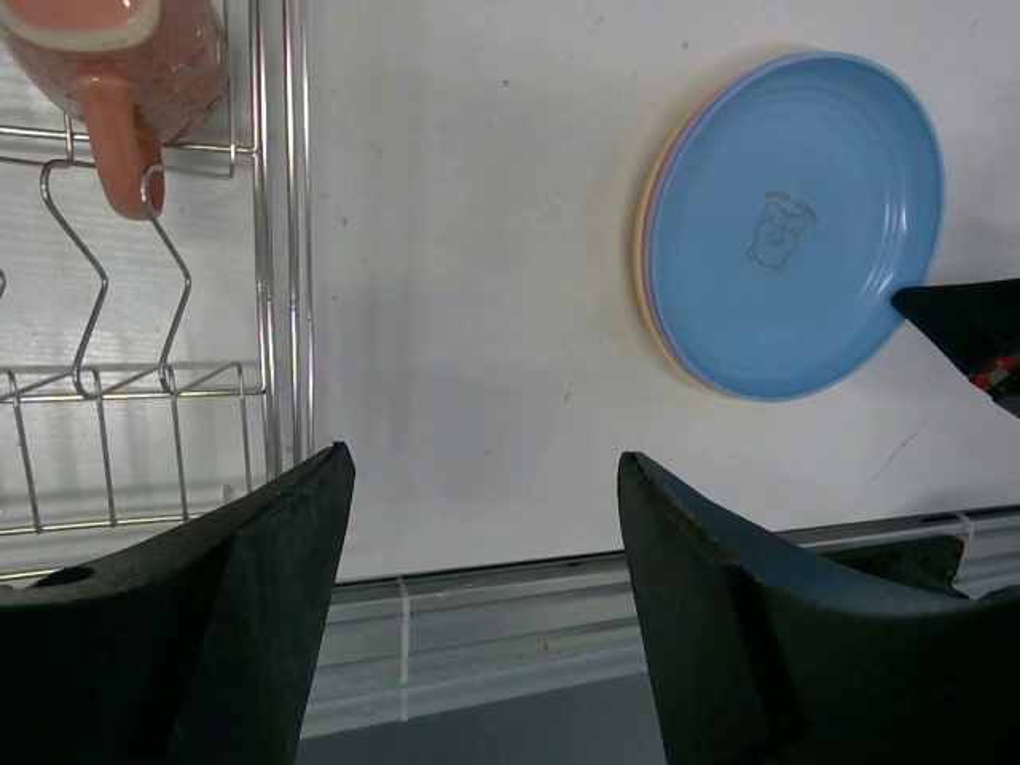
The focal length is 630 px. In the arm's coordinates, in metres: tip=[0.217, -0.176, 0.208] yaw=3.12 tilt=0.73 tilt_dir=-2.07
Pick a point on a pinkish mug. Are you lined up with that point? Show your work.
Pinkish mug: at (136, 67)
Where the gripper would land if lowered straight down: (354, 330)
Offset right in the image ≈ -0.075 m
Offset up in the image ≈ 0.098 m
Image right, in the arm's axes = (cos(yaw), sin(yaw)) = (cos(3.12), sin(3.12)) = (-1.000, 0.022)
Image up, in the arm's axes = (-sin(yaw), cos(yaw)) = (-0.022, -1.000)
Move = offset right · image right + offset up · image up = -0.075 · (-1.000, 0.022) + 0.098 · (-0.022, -1.000) = (0.073, -0.100) m
Goal = tip + move = (0.217, -0.176) + (0.073, -0.100) = (0.290, -0.276) m
Distance to move = √(0.073² + (-0.100)²) = 0.124 m
Lined up (within 0.02 m)? 0.124 ≥ 0.02, so no
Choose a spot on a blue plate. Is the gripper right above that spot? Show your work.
Blue plate: at (794, 214)
Where the gripper would land if lowered straight down: (354, 330)
Offset right in the image ≈ 0.265 m
Offset up in the image ≈ 0.064 m
Image right, in the arm's axes = (cos(yaw), sin(yaw)) = (cos(3.12), sin(3.12)) = (-1.000, 0.022)
Image up, in the arm's axes = (-sin(yaw), cos(yaw)) = (-0.022, -1.000)
Move = offset right · image right + offset up · image up = 0.265 · (-1.000, 0.022) + 0.064 · (-0.022, -1.000) = (-0.266, -0.058) m
Goal = tip + move = (0.217, -0.176) + (-0.266, -0.058) = (-0.049, -0.234) m
Distance to move = √((-0.266)² + (-0.058)²) = 0.272 m
Lined up (within 0.02 m)? 0.272 ≥ 0.02, so no
